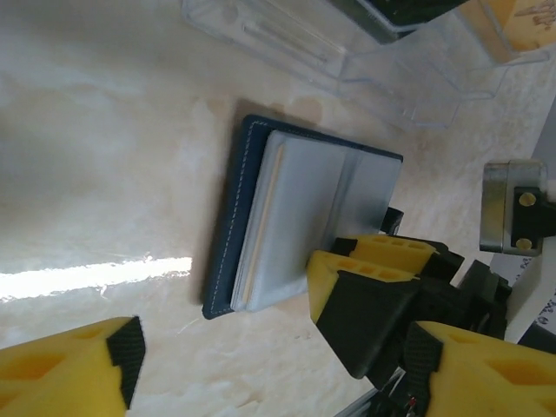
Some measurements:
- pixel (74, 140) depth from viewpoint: 11.7 cm
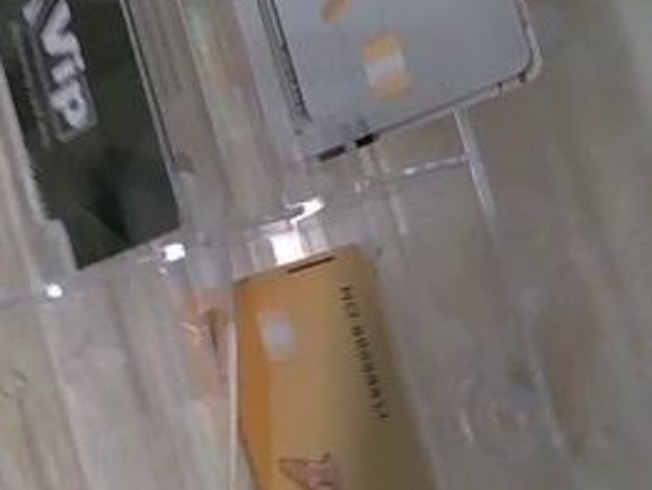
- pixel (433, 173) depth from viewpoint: 28.3 cm
